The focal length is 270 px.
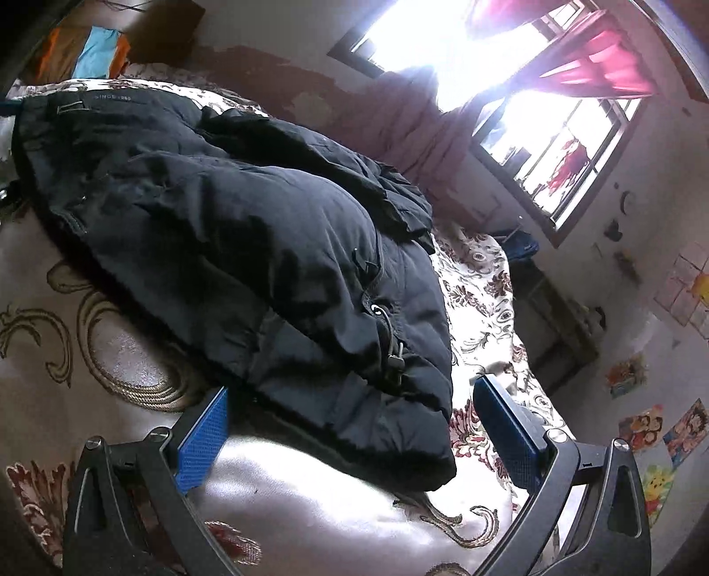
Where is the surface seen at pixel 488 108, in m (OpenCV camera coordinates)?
(0.710, -1.032, 1.071)

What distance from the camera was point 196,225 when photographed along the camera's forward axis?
0.122 m

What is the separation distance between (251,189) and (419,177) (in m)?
1.280

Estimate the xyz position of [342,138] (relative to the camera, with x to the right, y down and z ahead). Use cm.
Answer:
(-7.1, -79.5, 117.1)

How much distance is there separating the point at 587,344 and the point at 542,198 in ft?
3.578

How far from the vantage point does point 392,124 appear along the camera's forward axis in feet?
3.641

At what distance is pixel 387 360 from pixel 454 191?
1.418 metres

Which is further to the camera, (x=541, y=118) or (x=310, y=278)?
(x=541, y=118)

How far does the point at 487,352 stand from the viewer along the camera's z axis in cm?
49.0

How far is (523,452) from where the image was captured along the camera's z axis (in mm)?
67

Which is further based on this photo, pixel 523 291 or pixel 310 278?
pixel 523 291

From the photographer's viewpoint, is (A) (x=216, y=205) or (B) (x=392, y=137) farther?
(B) (x=392, y=137)

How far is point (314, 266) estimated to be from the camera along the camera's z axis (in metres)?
0.147

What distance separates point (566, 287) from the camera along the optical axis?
1.592 meters

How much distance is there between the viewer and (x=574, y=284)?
1.577 metres

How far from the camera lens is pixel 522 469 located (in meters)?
0.065

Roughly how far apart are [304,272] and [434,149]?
1309mm

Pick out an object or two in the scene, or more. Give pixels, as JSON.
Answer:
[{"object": "drawstring toggle", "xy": [395, 355]}]
